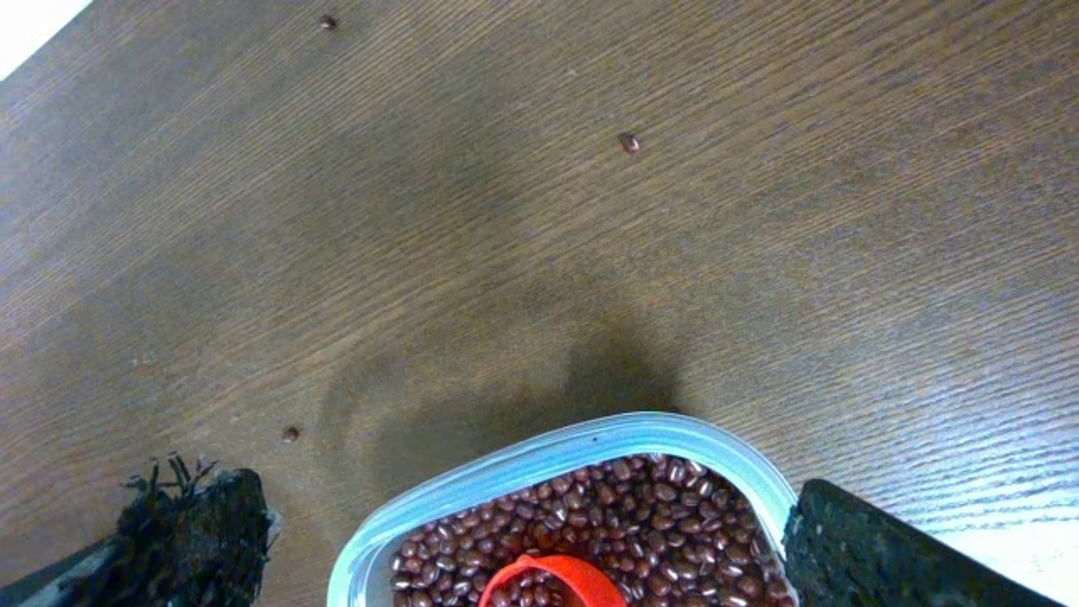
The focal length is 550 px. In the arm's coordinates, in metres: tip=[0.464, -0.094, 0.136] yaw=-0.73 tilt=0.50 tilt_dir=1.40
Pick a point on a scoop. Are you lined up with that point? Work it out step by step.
Scoop: at (575, 574)
Going straight down, the gripper lands at: (602, 416)
Offset right in the image ≈ -0.013 m
Offset up in the image ≈ -0.061 m
Image right, in the arm's axes = (cos(yaw), sin(yaw)) = (cos(-0.73), sin(-0.73)) = (0.745, -0.667)
Image up, in the arm's axes = (-sin(yaw), cos(yaw)) = (0.667, 0.745)
Move = offset right · image right + offset up · image up = -0.013 · (0.745, -0.667) + (-0.061) · (0.667, 0.745) = (-0.050, -0.037) m
New position = tip + move = (0.464, -0.094) + (-0.050, -0.037) = (0.414, -0.131) m
Distance to move = √((-0.050)² + (-0.037)²) = 0.062 m
Lined up (within 0.02 m)? 0.062 ≥ 0.02, so no
